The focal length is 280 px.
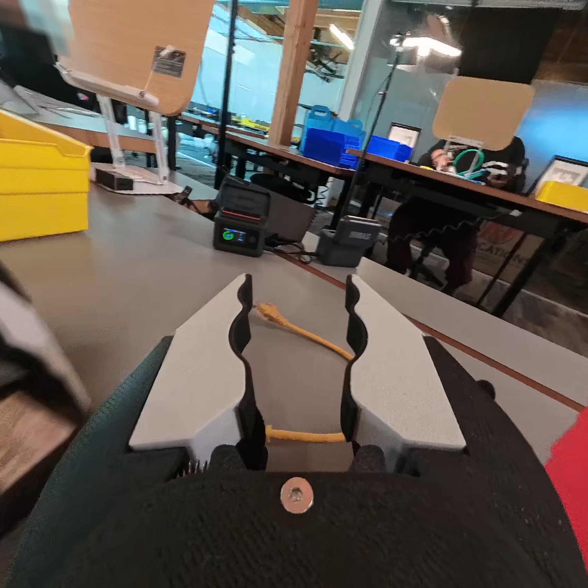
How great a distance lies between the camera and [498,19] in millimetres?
1023

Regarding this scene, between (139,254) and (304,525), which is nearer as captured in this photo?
(304,525)

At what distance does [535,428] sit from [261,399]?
0.256 metres

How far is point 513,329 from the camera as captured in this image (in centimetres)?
43.1

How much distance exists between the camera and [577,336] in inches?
92.13

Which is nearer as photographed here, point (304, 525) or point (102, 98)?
point (304, 525)

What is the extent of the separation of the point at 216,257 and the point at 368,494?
0.388 m

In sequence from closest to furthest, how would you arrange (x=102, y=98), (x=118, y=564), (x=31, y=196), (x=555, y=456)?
(x=118, y=564), (x=555, y=456), (x=31, y=196), (x=102, y=98)

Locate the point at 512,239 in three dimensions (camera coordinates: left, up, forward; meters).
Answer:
(-2.474, 0.605, 3.134)

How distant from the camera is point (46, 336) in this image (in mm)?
153

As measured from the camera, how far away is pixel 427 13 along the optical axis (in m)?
3.061

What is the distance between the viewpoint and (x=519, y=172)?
170.8cm

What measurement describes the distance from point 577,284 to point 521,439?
4.152 metres

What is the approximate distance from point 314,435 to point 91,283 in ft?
0.851

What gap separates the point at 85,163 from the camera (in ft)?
1.079

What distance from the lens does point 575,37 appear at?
2.487 meters

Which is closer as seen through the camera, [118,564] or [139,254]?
[118,564]

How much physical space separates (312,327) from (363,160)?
1447 mm

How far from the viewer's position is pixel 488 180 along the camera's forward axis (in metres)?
1.641

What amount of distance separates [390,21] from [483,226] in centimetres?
254.6

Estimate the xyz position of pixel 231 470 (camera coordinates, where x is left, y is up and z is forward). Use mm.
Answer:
(13, -36, 56)

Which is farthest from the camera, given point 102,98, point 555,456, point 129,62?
point 102,98

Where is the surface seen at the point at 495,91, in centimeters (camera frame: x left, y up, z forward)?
(-83.6, 83.0, 116.6)
